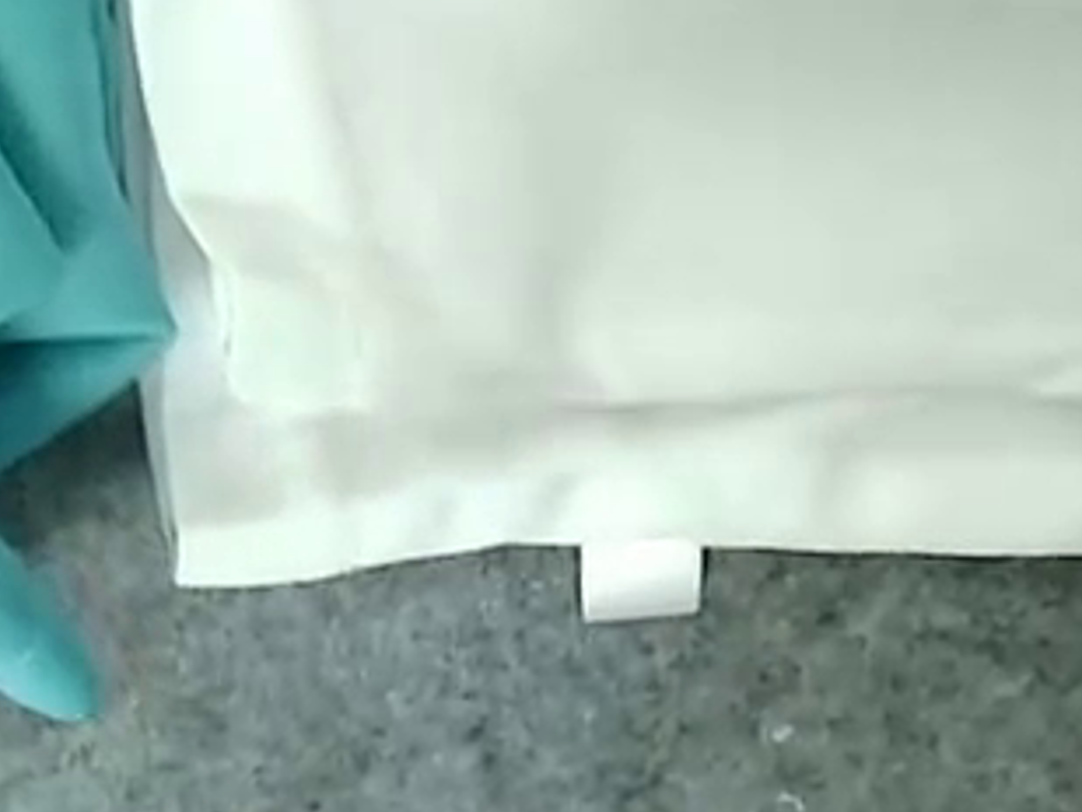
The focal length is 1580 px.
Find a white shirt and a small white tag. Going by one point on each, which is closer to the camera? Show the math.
White shirt: pixel (828, 155), depth ~ 15.9 cm
Small white tag: pixel (642, 586), depth ~ 18.3 cm
Depths: 15.9 < 18.3
Answer: white shirt
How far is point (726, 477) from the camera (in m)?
0.17
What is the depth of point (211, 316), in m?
0.16
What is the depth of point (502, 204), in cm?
15.8
